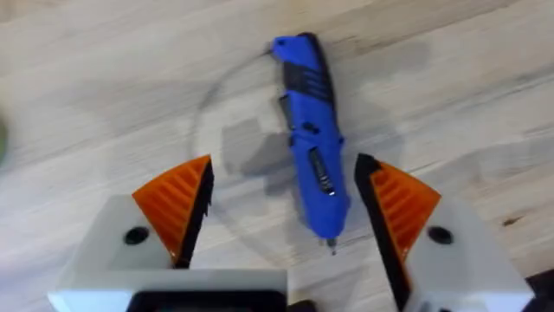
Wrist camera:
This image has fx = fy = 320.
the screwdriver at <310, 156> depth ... 0.298 meters
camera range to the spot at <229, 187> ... 0.339 meters
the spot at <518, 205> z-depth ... 0.367 meters
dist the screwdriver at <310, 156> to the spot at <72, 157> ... 0.242 meters
